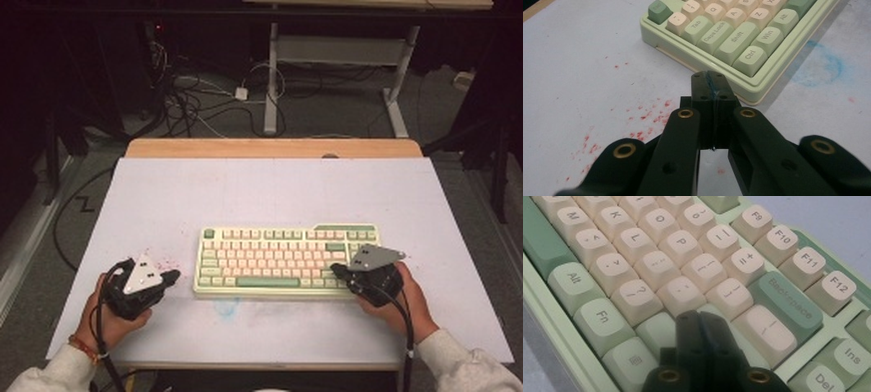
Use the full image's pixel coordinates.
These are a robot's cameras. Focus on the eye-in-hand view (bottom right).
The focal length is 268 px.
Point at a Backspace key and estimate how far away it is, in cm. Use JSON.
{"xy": [791, 303], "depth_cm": 12.4}
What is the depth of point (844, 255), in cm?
21.0
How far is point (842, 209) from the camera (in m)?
0.244
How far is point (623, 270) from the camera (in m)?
0.122
